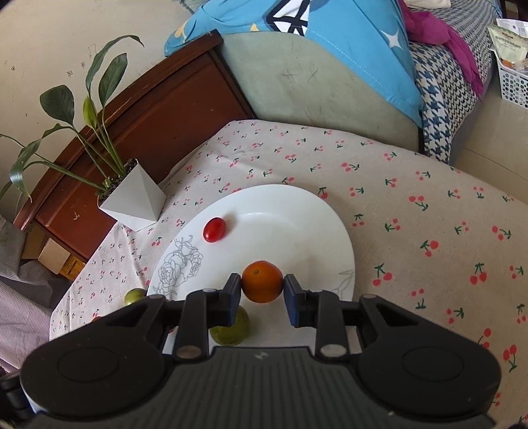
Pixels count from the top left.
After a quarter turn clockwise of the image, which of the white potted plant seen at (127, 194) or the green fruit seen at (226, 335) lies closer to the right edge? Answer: The white potted plant
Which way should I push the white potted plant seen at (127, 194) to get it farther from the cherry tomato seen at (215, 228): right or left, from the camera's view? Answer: Left
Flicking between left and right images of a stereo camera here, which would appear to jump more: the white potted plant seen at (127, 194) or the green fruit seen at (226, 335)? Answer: The green fruit
